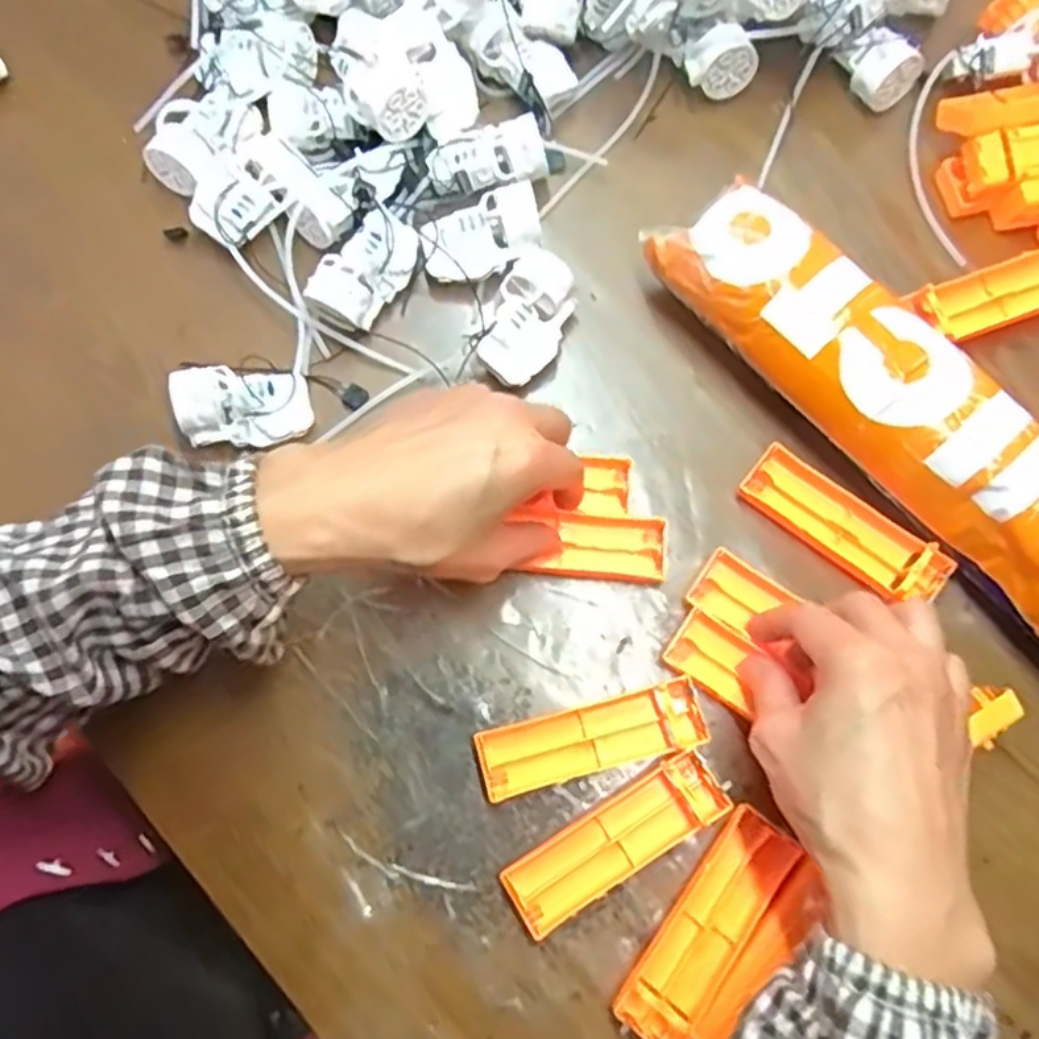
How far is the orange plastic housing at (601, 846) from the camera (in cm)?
37.9
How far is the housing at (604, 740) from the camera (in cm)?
39.2
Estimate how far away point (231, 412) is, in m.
0.412
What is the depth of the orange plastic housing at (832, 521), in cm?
41.3
